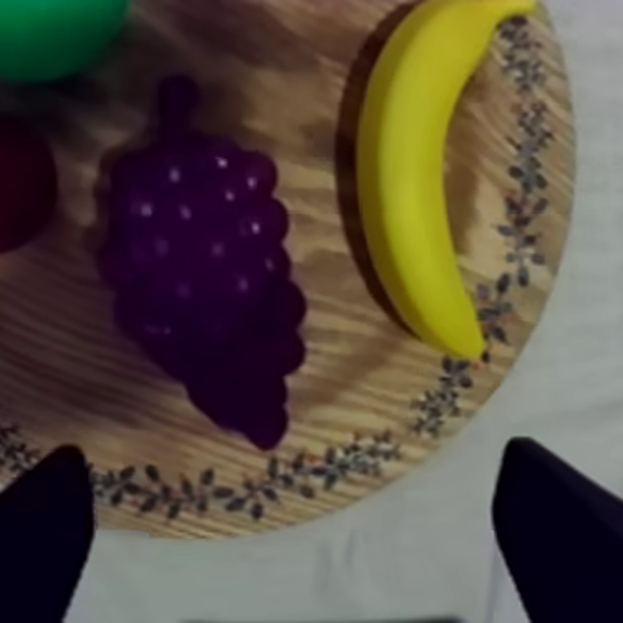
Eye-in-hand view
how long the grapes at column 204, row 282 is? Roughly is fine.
13 cm

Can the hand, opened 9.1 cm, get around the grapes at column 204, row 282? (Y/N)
Y

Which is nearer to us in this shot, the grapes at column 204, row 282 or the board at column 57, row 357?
The grapes

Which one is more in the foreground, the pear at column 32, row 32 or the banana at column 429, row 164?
The pear

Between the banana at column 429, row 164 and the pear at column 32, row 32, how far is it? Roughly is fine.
15 cm

